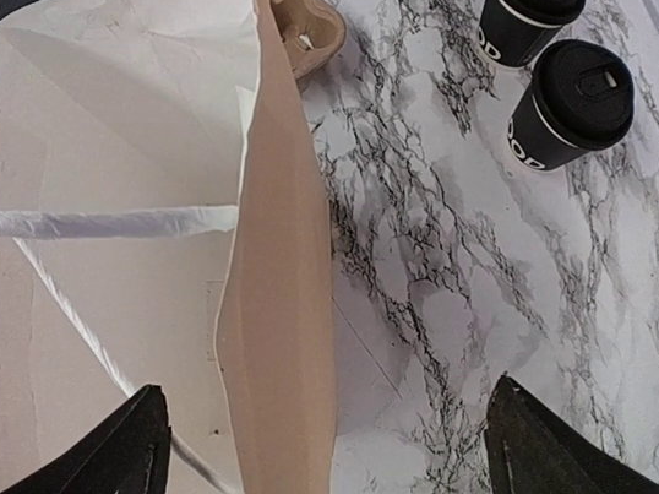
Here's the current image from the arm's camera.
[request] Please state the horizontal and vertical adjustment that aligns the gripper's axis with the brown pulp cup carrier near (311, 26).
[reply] Left by 0.011 metres, up by 0.067 metres.
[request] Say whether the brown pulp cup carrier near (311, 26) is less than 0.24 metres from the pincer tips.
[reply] No.
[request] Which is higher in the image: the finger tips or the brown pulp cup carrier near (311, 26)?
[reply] The brown pulp cup carrier near (311, 26).
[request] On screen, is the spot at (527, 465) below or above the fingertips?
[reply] Below.
